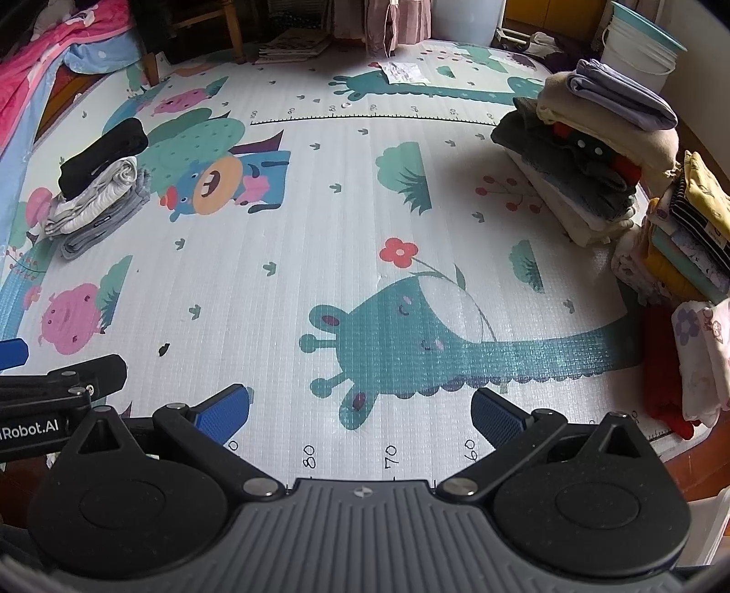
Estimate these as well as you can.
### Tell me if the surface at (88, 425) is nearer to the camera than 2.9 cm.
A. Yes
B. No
B. No

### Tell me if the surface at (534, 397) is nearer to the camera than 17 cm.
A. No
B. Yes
A. No

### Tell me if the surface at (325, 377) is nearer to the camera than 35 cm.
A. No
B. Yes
A. No

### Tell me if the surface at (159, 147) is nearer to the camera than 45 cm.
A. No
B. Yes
A. No

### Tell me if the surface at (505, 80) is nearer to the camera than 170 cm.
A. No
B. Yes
B. Yes

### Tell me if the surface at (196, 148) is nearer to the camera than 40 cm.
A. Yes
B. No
B. No

